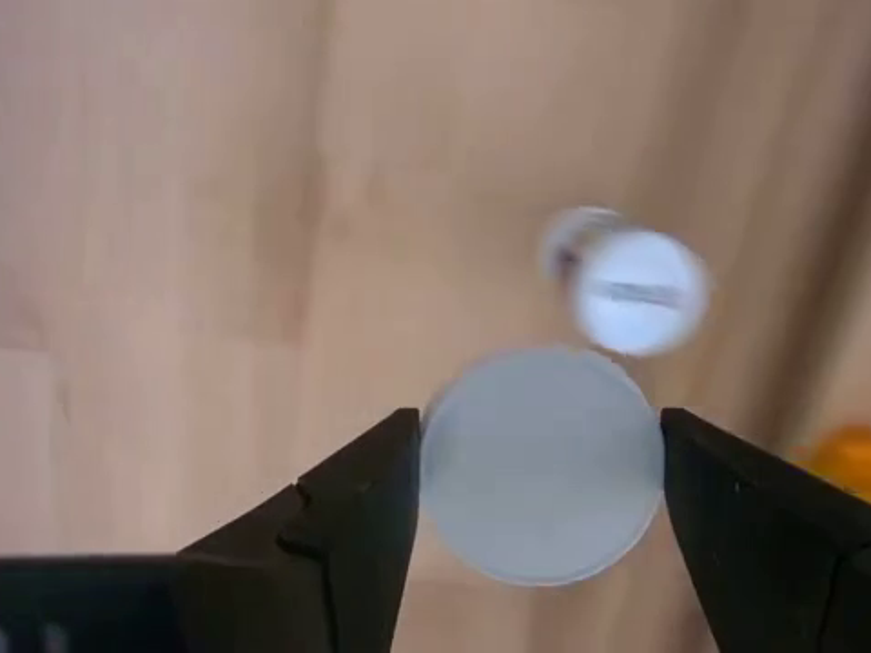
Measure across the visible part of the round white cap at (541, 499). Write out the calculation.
Real span ≈ 4.4 cm
Endpoints: (541, 349), (541, 584)
Span in the image = 584 - 349 = 235 px
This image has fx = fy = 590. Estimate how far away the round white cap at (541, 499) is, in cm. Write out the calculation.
Depth = focal length × real span / span in the image = 590 × 4.4 / 235 = 11.0 cm
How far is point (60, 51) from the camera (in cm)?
18.8
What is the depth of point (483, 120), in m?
0.20
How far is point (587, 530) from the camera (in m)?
0.11
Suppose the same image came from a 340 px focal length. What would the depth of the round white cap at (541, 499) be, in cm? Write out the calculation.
Depth = focal length × real span / span in the image = 340 × 4.4 / 235 = 6.4 cm
